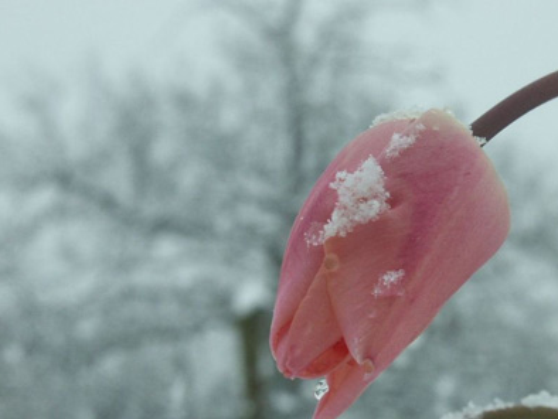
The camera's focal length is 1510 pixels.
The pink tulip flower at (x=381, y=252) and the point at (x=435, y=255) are one centimetre apart.
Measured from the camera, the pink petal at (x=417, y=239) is twenty-seven centimetres away.
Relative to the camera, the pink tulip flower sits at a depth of twenty-seven centimetres.
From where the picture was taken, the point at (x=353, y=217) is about twenty-seven centimetres away.
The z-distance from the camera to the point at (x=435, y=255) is twenty-seven centimetres.
